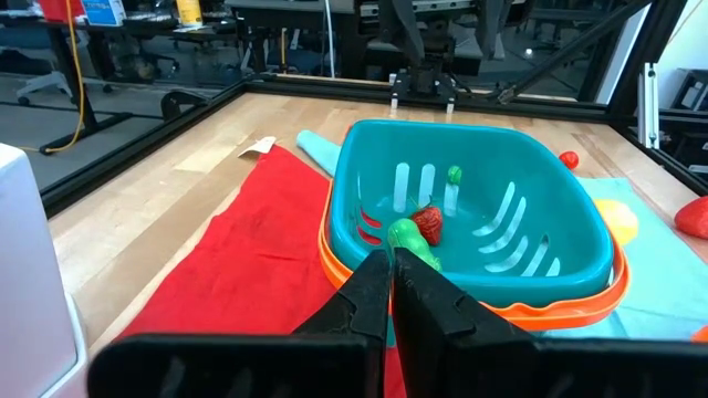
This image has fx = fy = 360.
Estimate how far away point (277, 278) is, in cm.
28.3
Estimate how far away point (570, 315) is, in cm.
16.4
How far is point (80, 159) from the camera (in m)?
2.150
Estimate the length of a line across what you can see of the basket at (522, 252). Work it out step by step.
True size ≈ 15.4 cm
Edges: (332, 201), (605, 228)
Apparent size = √((605 − 332)² + (228 − 201)²) = 274 px
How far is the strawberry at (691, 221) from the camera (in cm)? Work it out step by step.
True size ≈ 3.3 cm
Edges: (691, 202), (691, 234)
Apparent size = 234 − 202 = 32 px
Distance = focal length × true size / apparent size = 360 × 3.3 / 32 = 37.1 cm
